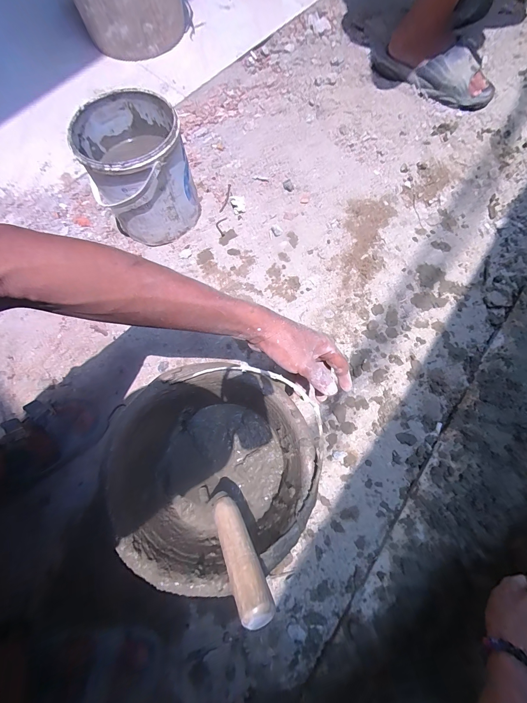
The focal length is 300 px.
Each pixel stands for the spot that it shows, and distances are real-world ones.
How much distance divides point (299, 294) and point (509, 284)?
41.2cm

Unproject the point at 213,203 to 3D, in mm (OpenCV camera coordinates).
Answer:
(-113, -335, 688)

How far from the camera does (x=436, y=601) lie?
425 millimetres

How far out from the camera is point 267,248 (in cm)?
63.7

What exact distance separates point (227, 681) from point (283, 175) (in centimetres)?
89.0

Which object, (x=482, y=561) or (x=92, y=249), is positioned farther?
(x=482, y=561)

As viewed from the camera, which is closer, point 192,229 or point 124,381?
point 124,381

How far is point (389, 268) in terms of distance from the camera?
2.041ft

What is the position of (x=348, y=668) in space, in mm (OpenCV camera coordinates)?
(115, 430, 413)

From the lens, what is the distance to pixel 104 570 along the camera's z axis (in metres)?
0.47

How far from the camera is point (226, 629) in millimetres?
451

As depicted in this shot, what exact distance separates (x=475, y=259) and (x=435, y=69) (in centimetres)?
45.9

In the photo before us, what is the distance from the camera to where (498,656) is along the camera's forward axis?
0.923 feet

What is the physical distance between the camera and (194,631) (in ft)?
1.46

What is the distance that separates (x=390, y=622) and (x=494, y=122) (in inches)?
40.89

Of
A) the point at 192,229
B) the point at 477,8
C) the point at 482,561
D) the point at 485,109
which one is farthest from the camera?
the point at 477,8

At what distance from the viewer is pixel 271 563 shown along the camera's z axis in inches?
12.83

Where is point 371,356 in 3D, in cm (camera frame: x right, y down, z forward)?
(20.1, 1.0, 56.4)

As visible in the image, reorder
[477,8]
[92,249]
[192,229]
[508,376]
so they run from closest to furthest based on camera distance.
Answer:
[92,249]
[508,376]
[192,229]
[477,8]

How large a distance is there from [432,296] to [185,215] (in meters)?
0.52

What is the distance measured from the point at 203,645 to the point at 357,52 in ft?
4.34

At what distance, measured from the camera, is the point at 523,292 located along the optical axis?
1.923 feet

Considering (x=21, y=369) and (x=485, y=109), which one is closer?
(x=21, y=369)
